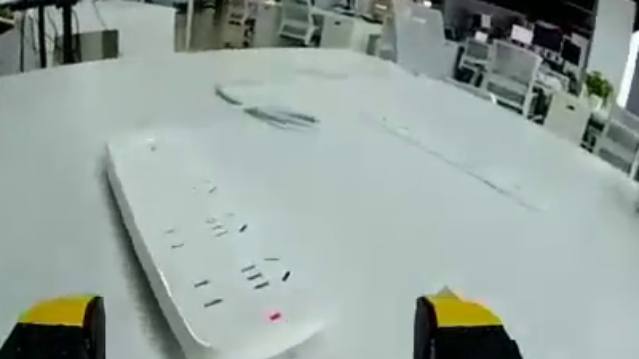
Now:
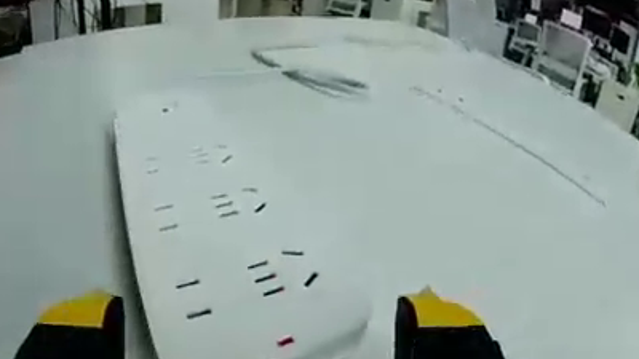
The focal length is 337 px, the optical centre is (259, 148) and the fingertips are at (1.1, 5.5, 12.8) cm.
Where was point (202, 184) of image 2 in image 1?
[196, 211]
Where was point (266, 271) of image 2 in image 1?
[254, 272]
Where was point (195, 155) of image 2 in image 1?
[187, 188]
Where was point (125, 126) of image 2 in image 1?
[122, 163]
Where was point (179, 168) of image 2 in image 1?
[176, 198]
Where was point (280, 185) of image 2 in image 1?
[257, 211]
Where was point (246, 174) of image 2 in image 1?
[228, 202]
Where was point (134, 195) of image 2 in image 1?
[144, 220]
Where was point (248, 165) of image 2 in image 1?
[228, 194]
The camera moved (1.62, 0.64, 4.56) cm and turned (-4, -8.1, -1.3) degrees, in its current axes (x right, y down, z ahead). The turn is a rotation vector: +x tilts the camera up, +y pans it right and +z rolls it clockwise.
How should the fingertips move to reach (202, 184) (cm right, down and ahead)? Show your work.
In image 1: (196, 211)
Lens distortion: small
With the camera's turn undone = (196, 211) rotated by (4, 8.1, 1.3) degrees = (244, 185)
Disparity in x = 244 − 202 = 42 px
Pixels from centre = 244 − 259 = -15 px
Depth = (focal length × move right − pixels from centre × move ahead) ÷ disparity = (337 × 1.62 − (-15) × 4.56) ÷ 42 = (545.94 − (-68.4)) ÷ 42 = 614.34 ÷ 42 = 14.6 cm
Right of the camera = (x − centre x) × depth ÷ focal length = (202 − 259) × 14.6 ÷ 337 = -2.5 cm
Down from the camera = (y − centre y) × depth ÷ focal length = (184 − 148) × 14.6 ÷ 337 = 1.6 cm
From the fingertips = (right, down, depth) − fingertips = (-2.5, 1.6, 14.6) − (1.1, 5.5, 12.8) = (-3.6, -3.9, 1.8) cm
Would the fingertips close on that exact spot? no
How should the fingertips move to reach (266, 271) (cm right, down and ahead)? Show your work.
In image 1: (254, 272)
Lens distortion: small
With the camera's turn undone = (254, 272) rotated by (4, 8.1, 1.3) degrees = (299, 247)
Disparity in x = 299 − 266 = 33 px
Pixels from centre = 299 − 259 = 40 px
Depth = (focal length × move right − pixels from centre × move ahead) ÷ disparity = (337 × 1.62 − 40 × 4.56) ÷ 33 = (545.94 − 182.4) ÷ 33 = 363.54 ÷ 33 = 11.0 cm
Right of the camera ≈ 0.3 cm
Down from the camera ≈ 4.2 cm
From the fingertips = (right, down, depth) − fingertips = (0.3, 4.2, 11.0) − (1.1, 5.5, 12.8) = (-0.8, -1.3, -1.8) cm
Would the fingertips close on that exact spot? maybe
